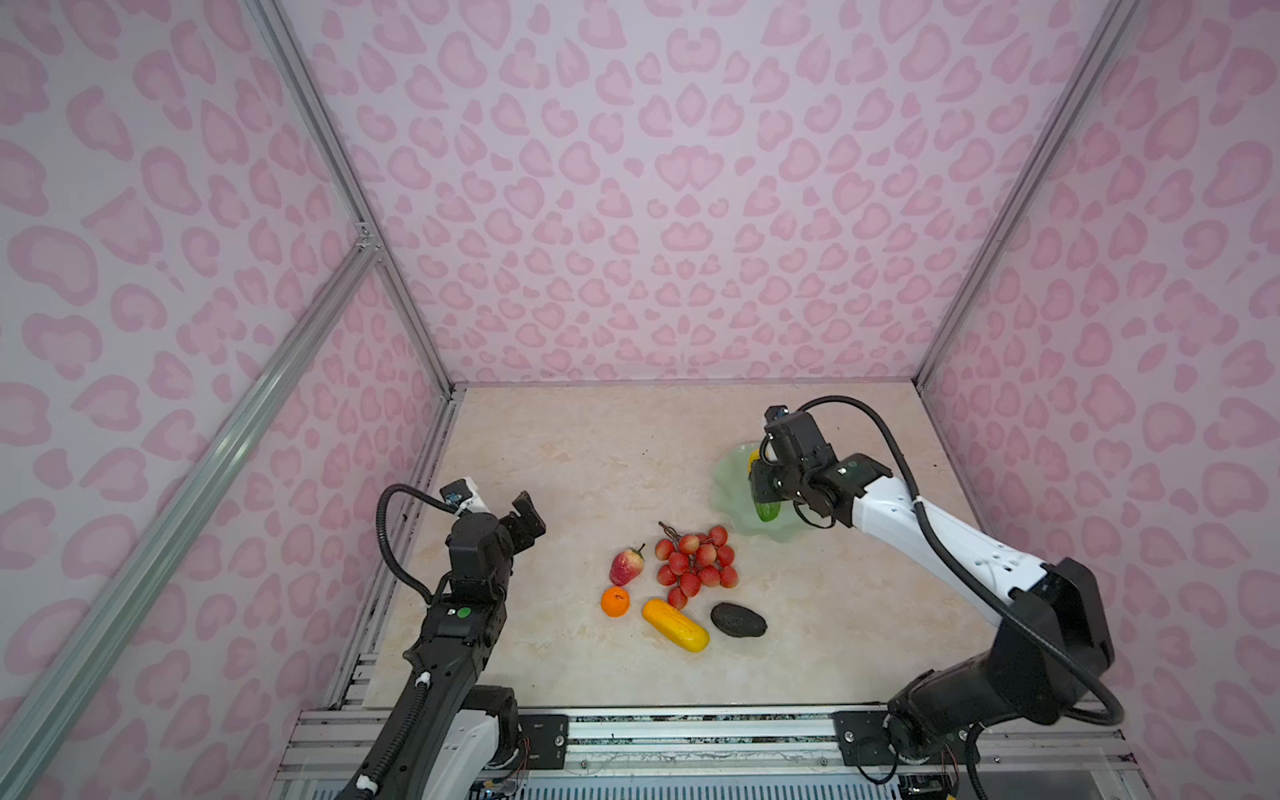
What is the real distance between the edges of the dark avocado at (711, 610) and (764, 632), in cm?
9.3
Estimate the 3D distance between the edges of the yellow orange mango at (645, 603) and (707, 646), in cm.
12.5
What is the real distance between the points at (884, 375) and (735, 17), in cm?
84.8
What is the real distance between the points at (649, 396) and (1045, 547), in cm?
83.8
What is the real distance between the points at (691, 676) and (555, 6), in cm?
104.2
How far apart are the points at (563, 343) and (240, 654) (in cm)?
79.0
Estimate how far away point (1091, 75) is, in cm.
74.9
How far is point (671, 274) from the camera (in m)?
1.047
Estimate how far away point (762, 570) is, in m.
0.925
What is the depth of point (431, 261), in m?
1.012
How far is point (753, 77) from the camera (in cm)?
79.1
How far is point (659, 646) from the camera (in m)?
0.838
